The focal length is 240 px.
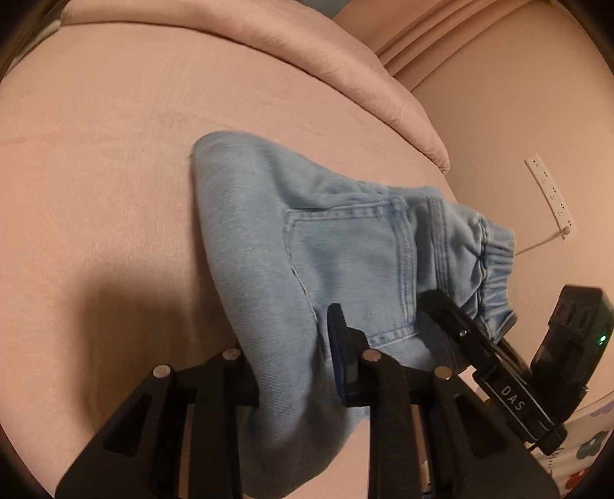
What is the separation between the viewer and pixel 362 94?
17.90 inches

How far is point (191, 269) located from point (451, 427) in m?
0.145

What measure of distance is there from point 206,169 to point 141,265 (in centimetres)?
7.7

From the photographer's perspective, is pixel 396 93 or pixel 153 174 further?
pixel 396 93

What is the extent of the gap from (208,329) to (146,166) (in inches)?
4.78

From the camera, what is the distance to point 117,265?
3.96 inches

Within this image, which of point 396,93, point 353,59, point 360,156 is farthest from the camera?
point 396,93

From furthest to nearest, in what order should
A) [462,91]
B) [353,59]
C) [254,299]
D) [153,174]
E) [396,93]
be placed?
[462,91] > [396,93] > [353,59] > [153,174] > [254,299]

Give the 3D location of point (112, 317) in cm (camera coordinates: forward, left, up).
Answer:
(8.8, 10.3, -3.6)

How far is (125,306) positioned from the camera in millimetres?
96

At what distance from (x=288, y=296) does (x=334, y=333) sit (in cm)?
3.0

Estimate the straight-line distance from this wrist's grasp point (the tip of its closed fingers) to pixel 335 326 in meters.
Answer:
0.027

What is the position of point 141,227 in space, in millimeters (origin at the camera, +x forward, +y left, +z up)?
(118, 102, 14)

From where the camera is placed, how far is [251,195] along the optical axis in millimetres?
141

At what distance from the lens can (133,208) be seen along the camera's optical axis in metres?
0.118

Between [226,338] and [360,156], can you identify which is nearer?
[226,338]

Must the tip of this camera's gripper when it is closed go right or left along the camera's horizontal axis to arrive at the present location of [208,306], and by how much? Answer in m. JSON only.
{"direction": "left", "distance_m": 0.058}

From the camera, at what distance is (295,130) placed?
0.886 ft

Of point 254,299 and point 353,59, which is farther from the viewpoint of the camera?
point 353,59

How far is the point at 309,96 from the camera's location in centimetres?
35.0

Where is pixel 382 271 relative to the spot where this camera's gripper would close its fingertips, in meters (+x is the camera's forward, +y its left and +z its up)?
(0.039, -0.055, 0.019)

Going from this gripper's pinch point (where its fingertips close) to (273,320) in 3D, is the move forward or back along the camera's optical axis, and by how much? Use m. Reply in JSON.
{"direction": "back", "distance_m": 0.028}

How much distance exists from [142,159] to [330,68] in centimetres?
43.8

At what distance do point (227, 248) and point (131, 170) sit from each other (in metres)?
0.099

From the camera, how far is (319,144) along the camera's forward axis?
28.8cm

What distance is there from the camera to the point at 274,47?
0.324 m

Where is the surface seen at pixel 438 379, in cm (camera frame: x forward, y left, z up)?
(6.2, -4.4, -4.4)
